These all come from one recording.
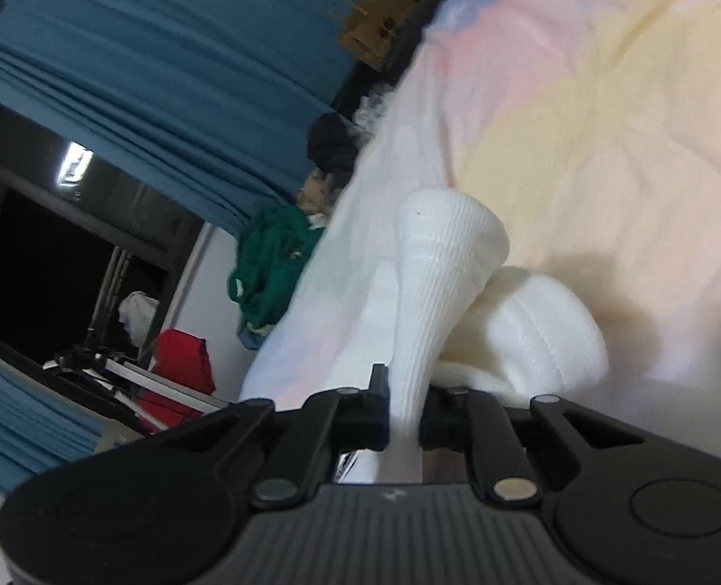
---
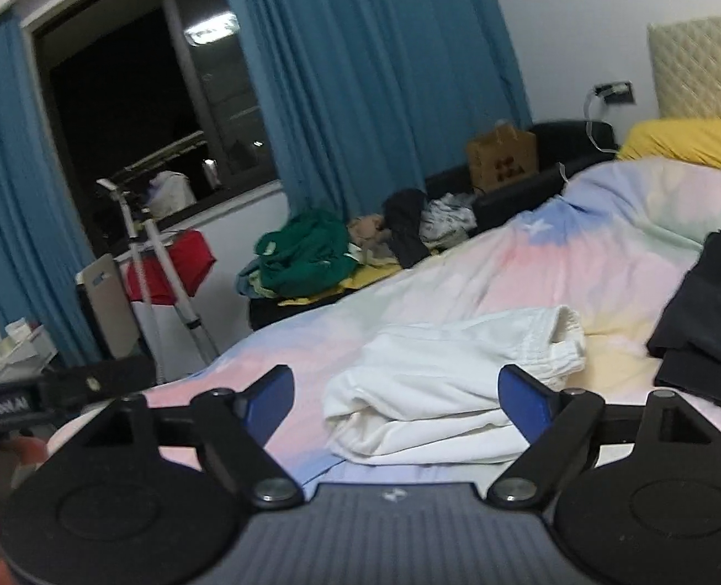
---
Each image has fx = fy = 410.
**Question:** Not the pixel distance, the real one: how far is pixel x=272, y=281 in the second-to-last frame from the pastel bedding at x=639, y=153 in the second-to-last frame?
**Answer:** The distance is about 108 centimetres.

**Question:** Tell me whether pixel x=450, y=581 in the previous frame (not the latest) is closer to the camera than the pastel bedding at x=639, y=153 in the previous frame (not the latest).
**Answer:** Yes.

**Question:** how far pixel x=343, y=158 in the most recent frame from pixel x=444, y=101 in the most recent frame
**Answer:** That's roughly 52 centimetres.

